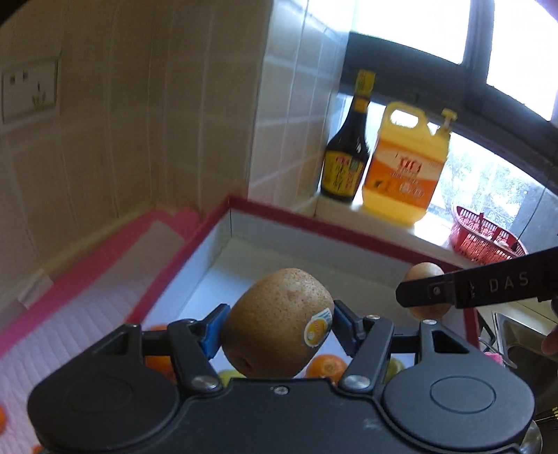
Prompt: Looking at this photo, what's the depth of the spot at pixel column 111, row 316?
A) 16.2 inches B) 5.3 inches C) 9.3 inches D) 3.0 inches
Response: C) 9.3 inches

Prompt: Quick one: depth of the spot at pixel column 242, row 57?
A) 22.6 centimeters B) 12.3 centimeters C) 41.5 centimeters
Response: A) 22.6 centimeters

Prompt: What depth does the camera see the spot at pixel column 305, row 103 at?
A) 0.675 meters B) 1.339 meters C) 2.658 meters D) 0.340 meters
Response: D) 0.340 meters

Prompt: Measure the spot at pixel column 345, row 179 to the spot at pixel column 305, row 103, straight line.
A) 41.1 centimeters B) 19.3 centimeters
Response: B) 19.3 centimeters

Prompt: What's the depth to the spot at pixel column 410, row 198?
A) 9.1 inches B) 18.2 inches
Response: B) 18.2 inches

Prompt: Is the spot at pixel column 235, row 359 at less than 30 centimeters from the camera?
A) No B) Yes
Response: B) Yes

